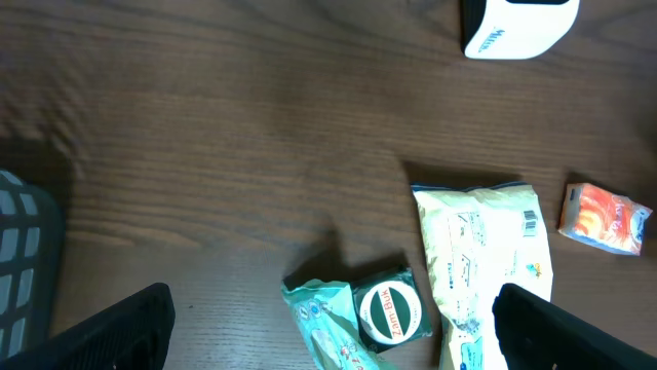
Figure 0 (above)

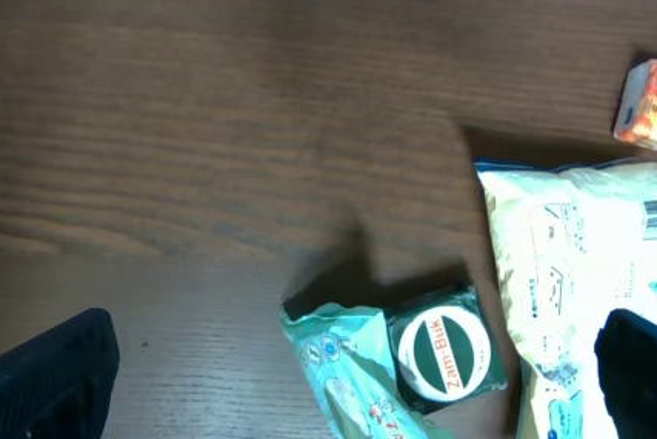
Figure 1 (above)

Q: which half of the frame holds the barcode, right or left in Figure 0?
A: Right
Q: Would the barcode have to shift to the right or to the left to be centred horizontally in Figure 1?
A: Left
